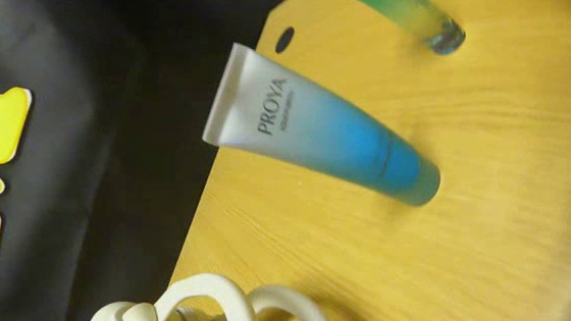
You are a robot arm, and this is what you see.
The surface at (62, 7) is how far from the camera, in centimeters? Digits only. 45.9
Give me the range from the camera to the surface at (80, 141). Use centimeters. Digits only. 47.2
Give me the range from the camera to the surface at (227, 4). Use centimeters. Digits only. 61.2
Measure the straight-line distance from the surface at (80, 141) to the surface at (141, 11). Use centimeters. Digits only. 31.7
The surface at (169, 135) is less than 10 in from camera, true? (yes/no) no
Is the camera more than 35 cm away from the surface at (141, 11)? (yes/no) yes
